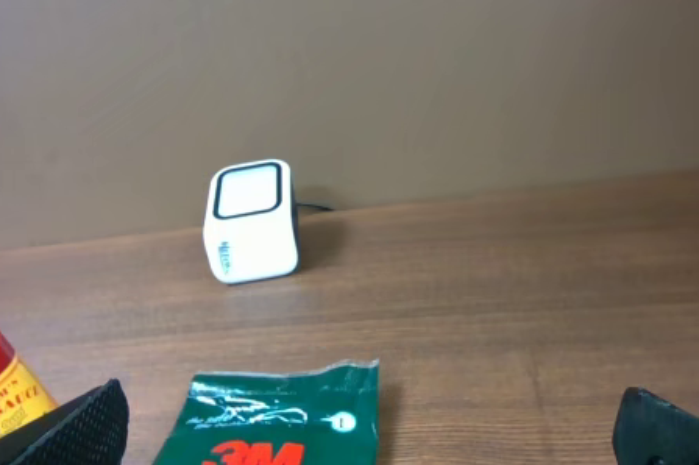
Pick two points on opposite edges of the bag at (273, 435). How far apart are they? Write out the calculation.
True size ≈ 13.2 cm
Opposite edges: (170, 435), (376, 435)
Size in pixels = 376 − 170 = 206 px
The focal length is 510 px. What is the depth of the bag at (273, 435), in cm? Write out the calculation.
Depth = focal length × true size ÷ size in pixels = 510 × 13.2 ÷ 206 = 32.7 cm
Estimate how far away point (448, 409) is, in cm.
32.9
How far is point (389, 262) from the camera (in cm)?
50.9
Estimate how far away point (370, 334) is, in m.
0.413
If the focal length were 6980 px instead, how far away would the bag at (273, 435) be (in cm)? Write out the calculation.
Depth = focal length × true size ÷ size in pixels = 6980 × 13.2 ÷ 206 = 447.3 cm
